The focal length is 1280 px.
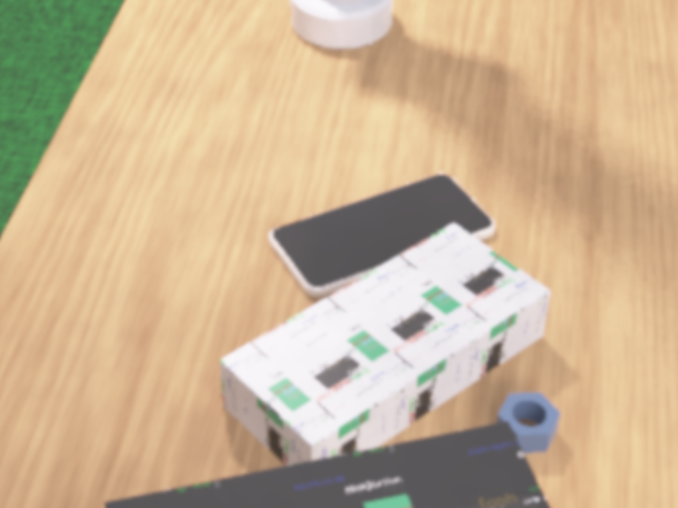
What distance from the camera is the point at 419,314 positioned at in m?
0.78

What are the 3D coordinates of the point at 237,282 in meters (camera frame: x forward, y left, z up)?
(0.863, 0.068, -0.019)

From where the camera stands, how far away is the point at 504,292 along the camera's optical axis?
2.624ft

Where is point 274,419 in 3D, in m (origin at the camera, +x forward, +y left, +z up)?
(0.730, 0.037, -0.095)

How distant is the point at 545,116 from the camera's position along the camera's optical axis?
39.70 inches

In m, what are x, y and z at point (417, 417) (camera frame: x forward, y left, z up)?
(0.773, -0.047, -0.099)

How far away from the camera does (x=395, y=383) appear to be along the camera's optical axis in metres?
0.74

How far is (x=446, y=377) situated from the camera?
770 mm

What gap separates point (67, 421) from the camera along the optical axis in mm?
769

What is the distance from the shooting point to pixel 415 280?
80.7 centimetres

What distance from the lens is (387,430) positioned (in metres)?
0.76

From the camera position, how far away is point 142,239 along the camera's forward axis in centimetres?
89.3
